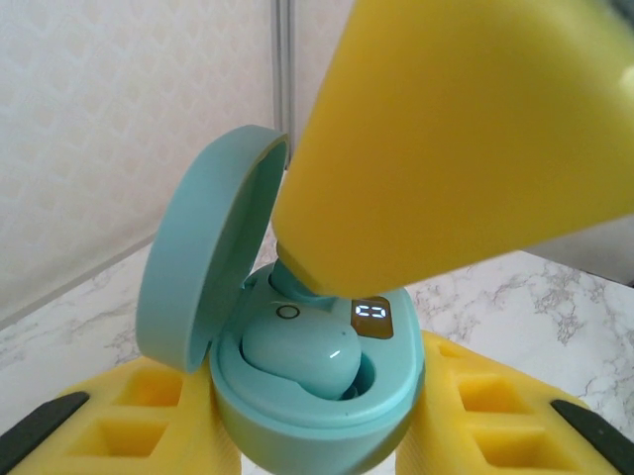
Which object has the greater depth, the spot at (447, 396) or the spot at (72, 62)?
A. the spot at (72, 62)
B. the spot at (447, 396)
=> A. the spot at (72, 62)
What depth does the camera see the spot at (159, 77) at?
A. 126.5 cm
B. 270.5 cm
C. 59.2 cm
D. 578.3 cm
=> C. 59.2 cm
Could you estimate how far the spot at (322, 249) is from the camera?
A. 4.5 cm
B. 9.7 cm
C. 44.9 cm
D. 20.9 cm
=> A. 4.5 cm
